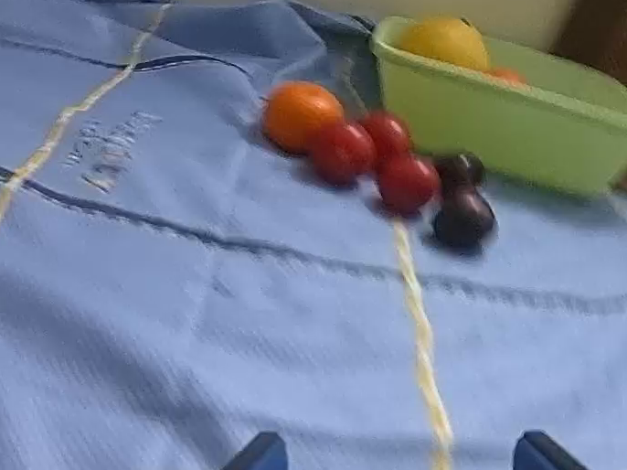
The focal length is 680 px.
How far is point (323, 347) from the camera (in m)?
0.211
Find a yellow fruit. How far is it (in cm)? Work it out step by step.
Pixel: (441, 38)
Endpoints: (405, 28), (486, 49)
Size in pixels = √((486 − 405)² + (49 − 28)²) = 84 px
Physical size ≈ 5.5 cm
Distance from the camera = focal length × physical size ÷ size in pixels = 680 × 5.5 ÷ 84 = 44.5 cm
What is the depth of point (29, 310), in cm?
17.5
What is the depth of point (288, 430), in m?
0.178
